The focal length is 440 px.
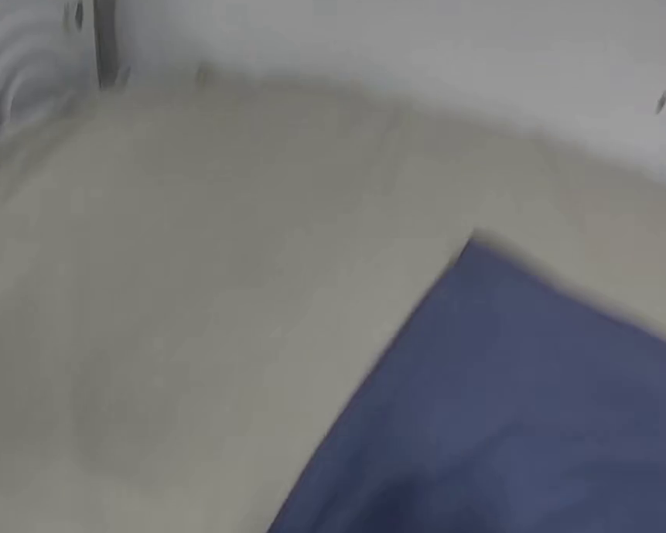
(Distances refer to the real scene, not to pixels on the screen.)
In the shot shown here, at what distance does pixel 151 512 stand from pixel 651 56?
1.262 metres

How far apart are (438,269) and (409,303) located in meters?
0.065

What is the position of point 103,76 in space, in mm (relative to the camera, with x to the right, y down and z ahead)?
(-805, -695, 1356)

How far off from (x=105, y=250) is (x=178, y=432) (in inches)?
9.41

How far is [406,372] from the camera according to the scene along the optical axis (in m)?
0.318

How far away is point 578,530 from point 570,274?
300 mm

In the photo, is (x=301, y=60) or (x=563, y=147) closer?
(x=563, y=147)

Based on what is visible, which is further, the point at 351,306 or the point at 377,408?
the point at 351,306

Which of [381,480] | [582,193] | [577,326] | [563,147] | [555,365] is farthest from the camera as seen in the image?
[563,147]

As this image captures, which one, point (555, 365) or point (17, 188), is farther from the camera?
point (17, 188)

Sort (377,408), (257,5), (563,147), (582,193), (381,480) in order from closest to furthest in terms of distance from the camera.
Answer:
(381,480) → (377,408) → (582,193) → (563,147) → (257,5)

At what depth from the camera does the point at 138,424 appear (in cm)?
26.7

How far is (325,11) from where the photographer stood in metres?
1.053

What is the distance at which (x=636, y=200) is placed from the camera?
694mm

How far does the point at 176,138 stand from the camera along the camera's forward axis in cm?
66.6

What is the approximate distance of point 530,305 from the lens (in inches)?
15.45

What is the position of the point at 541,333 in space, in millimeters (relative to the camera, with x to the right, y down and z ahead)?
(187, 56, 363)

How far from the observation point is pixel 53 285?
0.372 m

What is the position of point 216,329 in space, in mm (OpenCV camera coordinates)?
(-93, 49, 342)

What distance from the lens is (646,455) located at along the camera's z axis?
0.247 m

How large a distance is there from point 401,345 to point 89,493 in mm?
250

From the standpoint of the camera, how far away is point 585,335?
0.366 metres

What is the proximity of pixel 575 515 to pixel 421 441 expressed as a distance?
0.389ft
